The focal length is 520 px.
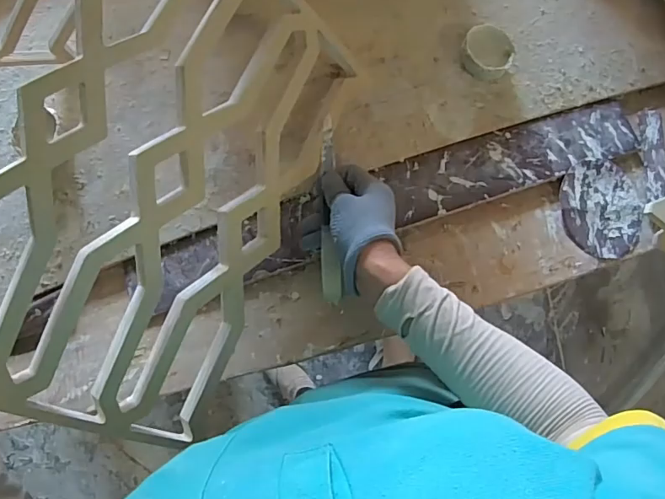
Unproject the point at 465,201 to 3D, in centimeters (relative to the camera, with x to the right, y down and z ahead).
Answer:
(14.5, -5.2, 54.9)

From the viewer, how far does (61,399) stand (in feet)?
1.687

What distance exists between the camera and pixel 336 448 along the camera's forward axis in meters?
0.274

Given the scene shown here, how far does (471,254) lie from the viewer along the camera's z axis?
21.64 inches

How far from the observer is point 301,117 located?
562 mm

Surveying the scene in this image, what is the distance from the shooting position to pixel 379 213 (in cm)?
45.8

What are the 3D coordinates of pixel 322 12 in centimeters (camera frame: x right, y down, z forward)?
(-0.4, -27.7, 56.5)

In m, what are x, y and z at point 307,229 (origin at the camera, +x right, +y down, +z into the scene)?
(-0.025, -0.021, 0.524)

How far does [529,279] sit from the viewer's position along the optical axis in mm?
541

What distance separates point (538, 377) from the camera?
1.281 feet

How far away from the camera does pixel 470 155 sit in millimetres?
566

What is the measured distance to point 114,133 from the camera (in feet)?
1.820
